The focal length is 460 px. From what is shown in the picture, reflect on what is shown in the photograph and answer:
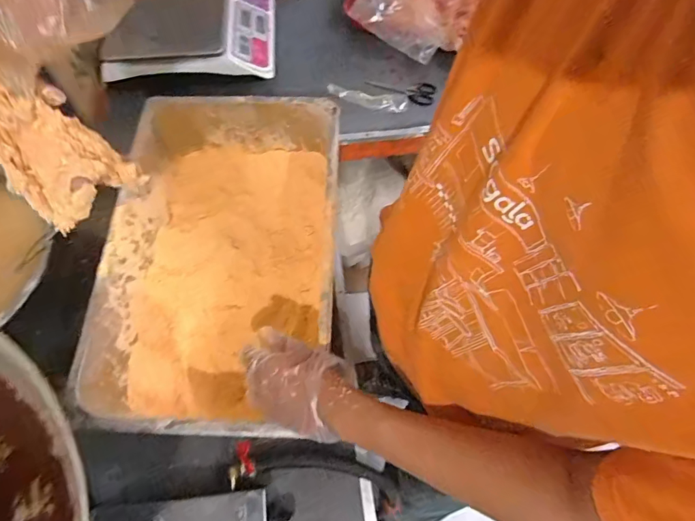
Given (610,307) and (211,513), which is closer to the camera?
(610,307)

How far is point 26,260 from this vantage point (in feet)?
2.198

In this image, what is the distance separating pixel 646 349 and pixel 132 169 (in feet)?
1.504

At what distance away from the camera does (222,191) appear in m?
0.851

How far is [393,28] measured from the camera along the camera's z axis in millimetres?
971

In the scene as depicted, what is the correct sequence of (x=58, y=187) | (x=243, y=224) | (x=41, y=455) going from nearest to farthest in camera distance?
1. (x=58, y=187)
2. (x=41, y=455)
3. (x=243, y=224)

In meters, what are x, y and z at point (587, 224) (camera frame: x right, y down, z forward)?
(0.133, -0.020, 0.253)

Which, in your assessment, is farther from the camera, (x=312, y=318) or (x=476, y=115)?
(x=312, y=318)

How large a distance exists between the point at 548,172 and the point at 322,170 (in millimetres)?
613

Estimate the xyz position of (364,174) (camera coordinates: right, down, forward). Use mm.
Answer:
(49, -247, 1305)

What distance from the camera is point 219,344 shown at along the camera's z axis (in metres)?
0.730

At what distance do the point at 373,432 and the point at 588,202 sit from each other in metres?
0.325

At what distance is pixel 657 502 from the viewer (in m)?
0.286

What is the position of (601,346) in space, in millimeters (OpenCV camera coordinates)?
(150, 51, 268)

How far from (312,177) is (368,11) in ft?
1.369

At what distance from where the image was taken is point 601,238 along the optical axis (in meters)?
0.246

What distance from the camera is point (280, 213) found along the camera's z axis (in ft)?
2.723

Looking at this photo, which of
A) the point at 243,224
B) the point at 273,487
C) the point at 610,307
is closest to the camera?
the point at 610,307

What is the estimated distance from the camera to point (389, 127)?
933 mm

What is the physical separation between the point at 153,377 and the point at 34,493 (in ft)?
0.866

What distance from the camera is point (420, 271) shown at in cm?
48.5

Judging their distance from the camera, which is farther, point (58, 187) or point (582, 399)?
point (58, 187)

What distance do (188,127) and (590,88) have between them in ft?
2.268
